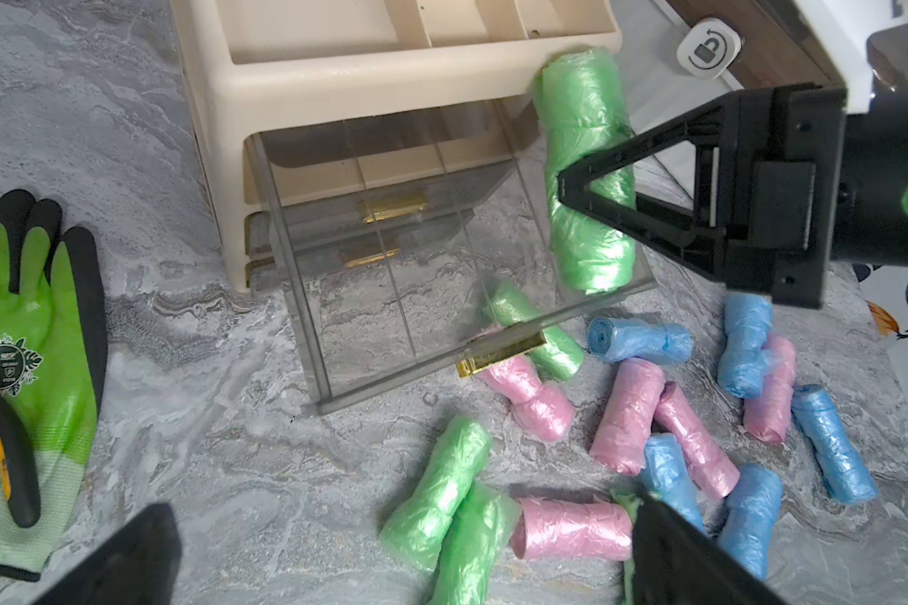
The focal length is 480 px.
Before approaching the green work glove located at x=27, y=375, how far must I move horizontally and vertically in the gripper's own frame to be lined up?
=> left by 26.2cm, down by 12.5cm
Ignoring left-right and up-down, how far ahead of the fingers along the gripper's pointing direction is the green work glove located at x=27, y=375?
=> 19.6cm
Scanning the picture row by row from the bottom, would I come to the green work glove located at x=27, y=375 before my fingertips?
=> no
